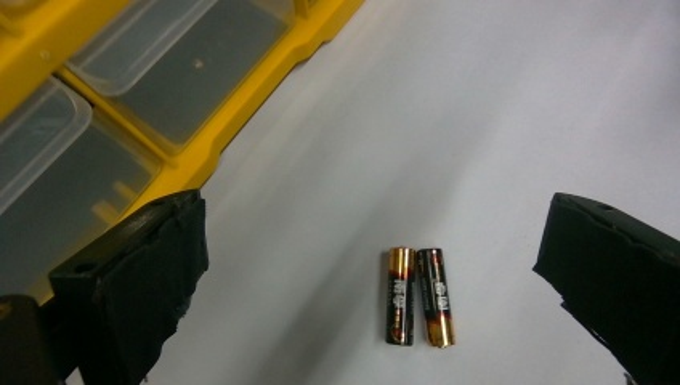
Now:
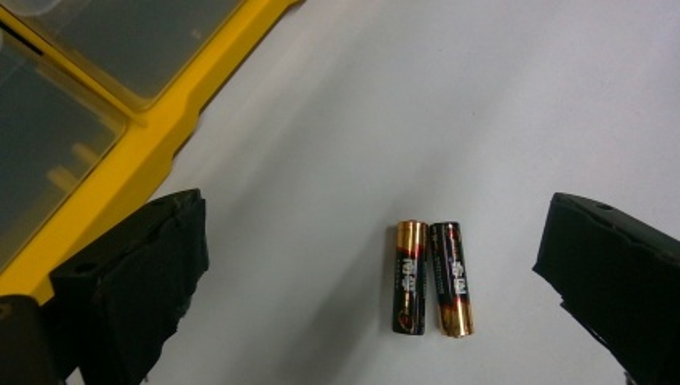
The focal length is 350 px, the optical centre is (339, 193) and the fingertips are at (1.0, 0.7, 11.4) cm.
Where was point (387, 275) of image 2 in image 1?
[381, 293]
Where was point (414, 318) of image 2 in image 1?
[404, 331]
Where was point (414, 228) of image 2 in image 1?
[403, 253]
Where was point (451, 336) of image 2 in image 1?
[436, 346]
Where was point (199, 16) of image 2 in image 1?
[224, 78]
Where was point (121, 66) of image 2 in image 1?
[161, 119]
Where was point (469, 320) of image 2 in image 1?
[451, 332]
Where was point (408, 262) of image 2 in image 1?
[398, 282]
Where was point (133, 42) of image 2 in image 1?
[173, 101]
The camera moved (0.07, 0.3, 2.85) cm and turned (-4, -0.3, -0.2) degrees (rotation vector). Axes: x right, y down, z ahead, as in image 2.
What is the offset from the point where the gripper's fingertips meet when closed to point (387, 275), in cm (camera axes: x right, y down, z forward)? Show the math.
Match in image 1: (381, 293)
Lens distortion: small
Corrected for the turn = (381, 293) rotated by (4, 0.3, 0.2) degrees = (382, 267)
Shift in y = 267 - 275 = -8 px, too small to triangulate
Estimated depth ≈ 16.5 cm
Right of the camera = (x - centre x) * depth / focal length = (387 - 339) * 16.5 / 350 = 2.3 cm
Down from the camera = (y - centre y) * depth / focal length = (275 - 193) * 16.5 / 350 = 3.9 cm
From the fingertips = (right, down, depth) - fingertips = (2.3, 3.9, 16.5) - (1.0, 0.7, 11.4) = (1.3, 3.2, 5.1) cm
Would closing now pinch that exact spot? no
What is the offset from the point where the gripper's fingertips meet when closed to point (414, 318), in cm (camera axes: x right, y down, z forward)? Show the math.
Match in image 1: (404, 331)
Lens distortion: small
Corrected for the turn = (404, 331) rotated by (4, 0.3, 0.2) degrees = (404, 304)
Shift in y = 304 - 318 = -14 px
Pixels from centre = 304 - 193 = 111 px
Depth = (focal length * move down - pixels from centre * move ahead) / shift = (350 * 0.3 - 111 * 2.85) / (-14) = (105 - 316.35) / (-14) = -211.35 / (-14) = 15.1 cm
Right of the camera = (x - centre x) * depth / focal length = (414 - 339) * 15.1 / 350 = 3.2 cm
Down from the camera = (y - centre y) * depth / focal length = (318 - 193) * 15.1 / 350 = 5.4 cm
From the fingertips = (right, down, depth) - fingertips = (3.2, 5.4, 15.1) - (1.0, 0.7, 11.4) = (2.2, 4.7, 3.7) cm
Would closing now pinch that exact spot? no
